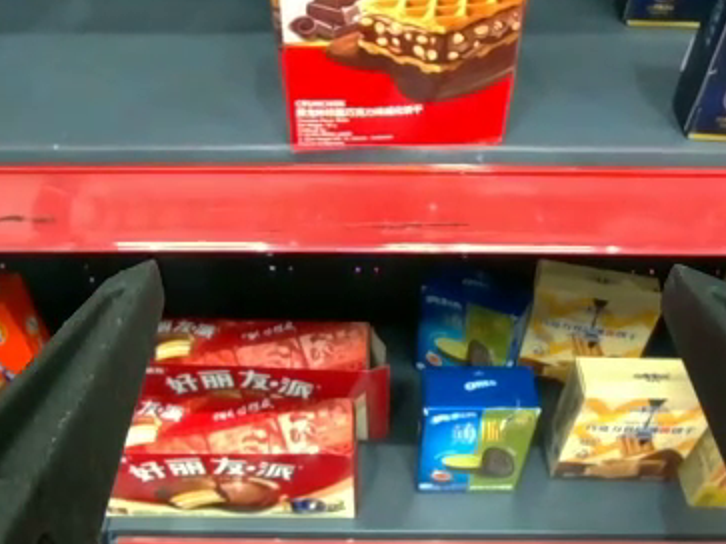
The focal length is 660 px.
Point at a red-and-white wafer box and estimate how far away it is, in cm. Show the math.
Location: (399, 39)
Edges: (283, 47), (519, 47)
Apparent size = 519 - 283 = 236 px
Physical size: about 8.5 cm
Depth = focal length * physical size / apparent size = 660 * 8.5 / 236 = 23.8 cm
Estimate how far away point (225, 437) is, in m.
0.486
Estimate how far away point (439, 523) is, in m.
0.557
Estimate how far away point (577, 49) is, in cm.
32.6
